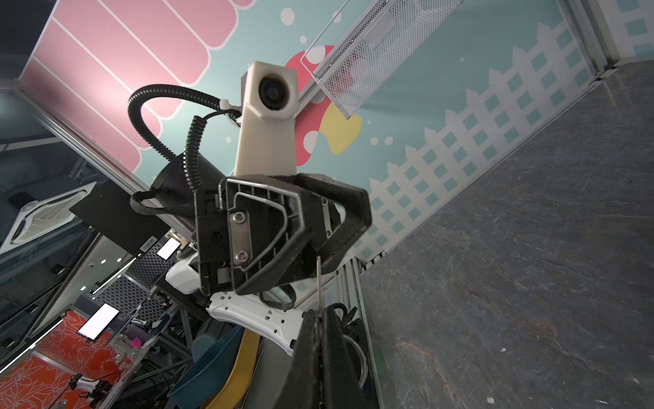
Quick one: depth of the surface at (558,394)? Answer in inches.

It's roughly 10 inches from the lens.

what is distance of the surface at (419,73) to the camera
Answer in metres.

Estimated at 0.54 metres.

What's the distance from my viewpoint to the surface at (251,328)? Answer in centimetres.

The camera is 41 centimetres from the surface at (251,328).

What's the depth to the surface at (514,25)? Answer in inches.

It's about 20 inches away.

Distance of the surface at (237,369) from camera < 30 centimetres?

no

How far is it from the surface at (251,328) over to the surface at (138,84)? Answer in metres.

Best guess: 0.60 metres.

